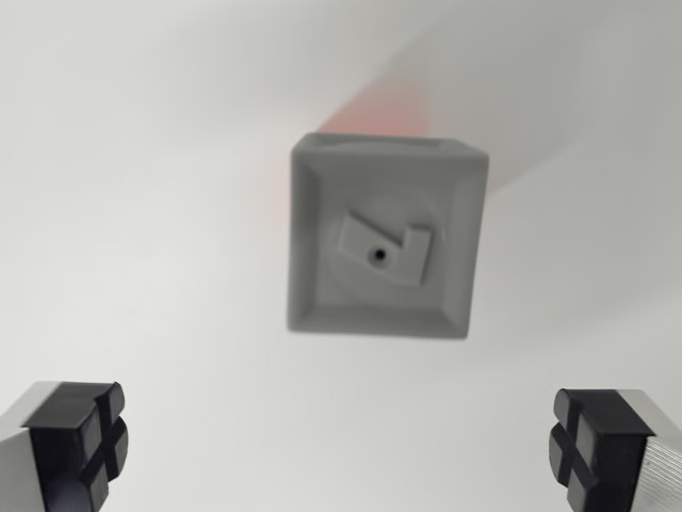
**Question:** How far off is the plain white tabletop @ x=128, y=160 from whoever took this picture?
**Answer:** 25.3 centimetres.

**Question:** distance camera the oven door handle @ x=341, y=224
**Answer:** No oven door handle in view.

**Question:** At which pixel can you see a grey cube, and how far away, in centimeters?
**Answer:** x=386, y=236, 15.6 centimetres

